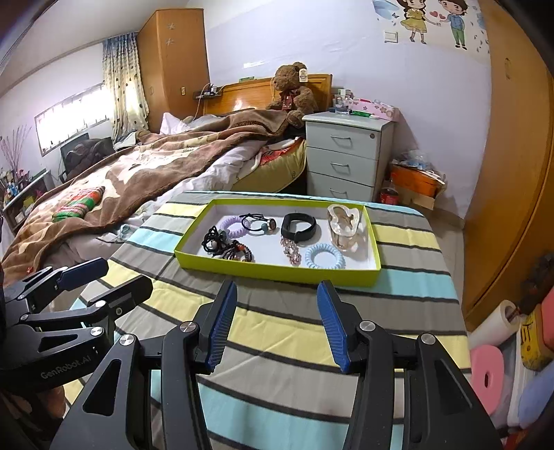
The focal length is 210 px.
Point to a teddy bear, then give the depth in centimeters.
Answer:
[292, 91], 107.2 centimeters

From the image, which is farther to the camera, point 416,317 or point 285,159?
point 285,159

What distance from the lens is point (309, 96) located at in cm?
103.1

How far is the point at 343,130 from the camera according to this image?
88.3cm

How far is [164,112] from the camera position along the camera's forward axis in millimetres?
1765

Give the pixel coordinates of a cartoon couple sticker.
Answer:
[434,19]

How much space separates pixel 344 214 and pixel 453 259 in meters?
1.04

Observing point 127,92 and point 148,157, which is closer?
point 148,157

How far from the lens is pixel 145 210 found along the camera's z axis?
57.6 cm

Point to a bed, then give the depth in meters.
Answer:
(145,173), 0.759 meters

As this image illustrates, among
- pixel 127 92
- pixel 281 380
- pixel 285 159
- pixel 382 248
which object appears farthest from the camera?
pixel 127 92

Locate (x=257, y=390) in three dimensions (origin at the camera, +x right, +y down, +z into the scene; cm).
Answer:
(-1.8, 15.2, 16.3)

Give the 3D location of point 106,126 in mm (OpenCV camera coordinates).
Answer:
(-2051, -1289, 1722)

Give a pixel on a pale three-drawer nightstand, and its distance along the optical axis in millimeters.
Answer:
(346, 155), 951 millimeters

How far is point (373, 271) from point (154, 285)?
299 millimetres

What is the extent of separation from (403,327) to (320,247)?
6.43 inches

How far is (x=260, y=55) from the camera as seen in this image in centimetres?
136.0

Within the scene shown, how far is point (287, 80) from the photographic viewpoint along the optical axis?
1022 mm

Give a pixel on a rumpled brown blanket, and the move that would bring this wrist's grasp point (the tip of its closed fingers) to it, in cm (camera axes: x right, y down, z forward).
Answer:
(193, 145), offset (-49.4, -56.2, 101.0)

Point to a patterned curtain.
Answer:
(123, 79)

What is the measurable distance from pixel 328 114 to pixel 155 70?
6.453 feet

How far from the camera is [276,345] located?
0.20m

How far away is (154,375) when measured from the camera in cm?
16.8
